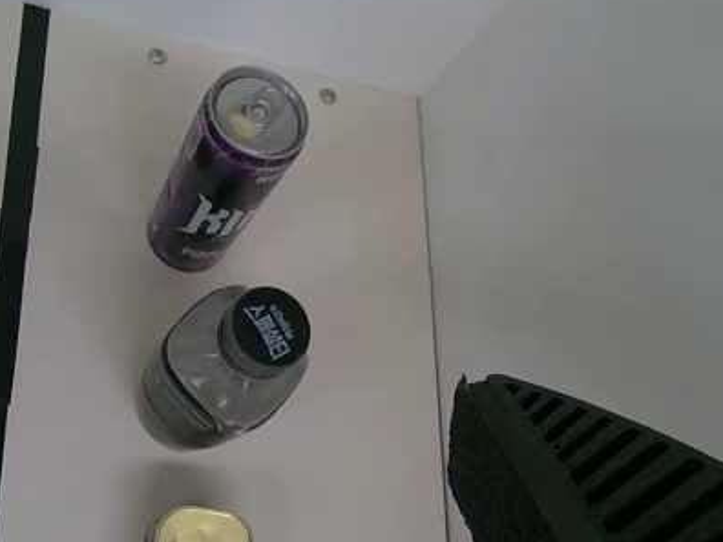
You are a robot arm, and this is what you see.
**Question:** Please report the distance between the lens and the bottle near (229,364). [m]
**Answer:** Maybe 0.330 m.

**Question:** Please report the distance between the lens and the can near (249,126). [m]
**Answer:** Maybe 0.366 m.

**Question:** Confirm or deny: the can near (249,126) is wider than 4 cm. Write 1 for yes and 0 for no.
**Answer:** 1

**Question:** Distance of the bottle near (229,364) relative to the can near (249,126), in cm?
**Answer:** It's about 12.6 cm.

